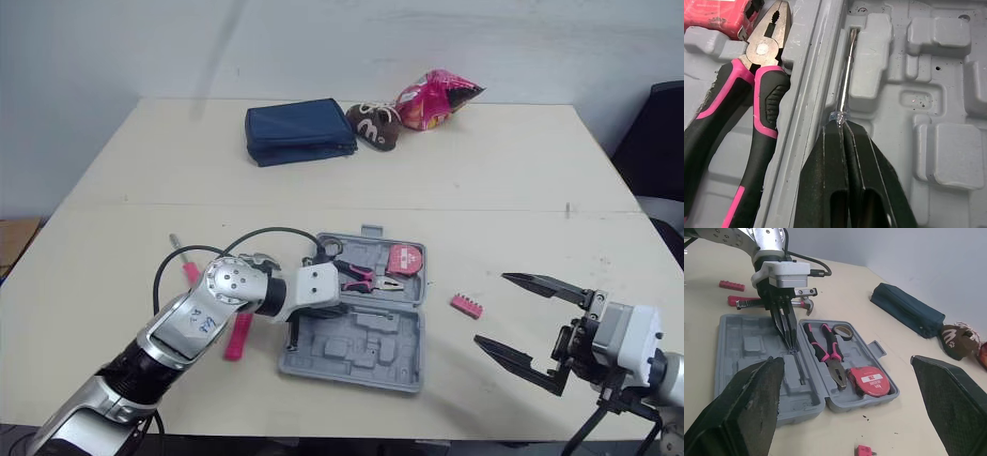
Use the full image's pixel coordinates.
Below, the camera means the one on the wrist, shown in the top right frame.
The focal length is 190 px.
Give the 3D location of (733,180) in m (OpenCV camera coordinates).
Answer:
(-0.061, 0.040, 0.112)

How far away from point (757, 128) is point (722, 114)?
27 millimetres

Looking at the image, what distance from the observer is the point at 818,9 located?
123 mm

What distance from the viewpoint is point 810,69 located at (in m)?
0.112

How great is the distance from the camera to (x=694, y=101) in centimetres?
13.2

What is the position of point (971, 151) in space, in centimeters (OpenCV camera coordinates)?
(6.5, 1.8, 8.6)

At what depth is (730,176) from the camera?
0.112 metres

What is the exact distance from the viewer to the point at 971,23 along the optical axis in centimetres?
11.4

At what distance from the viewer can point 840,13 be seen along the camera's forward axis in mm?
121

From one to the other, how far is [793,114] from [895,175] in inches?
2.53

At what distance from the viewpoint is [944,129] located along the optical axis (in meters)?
0.090

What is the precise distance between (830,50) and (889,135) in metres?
0.061

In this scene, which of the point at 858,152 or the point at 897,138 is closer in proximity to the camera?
the point at 858,152

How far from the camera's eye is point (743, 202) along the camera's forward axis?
3.62 inches

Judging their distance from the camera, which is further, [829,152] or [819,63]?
[819,63]

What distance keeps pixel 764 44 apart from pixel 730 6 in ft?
0.133

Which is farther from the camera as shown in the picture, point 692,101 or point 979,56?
point 692,101
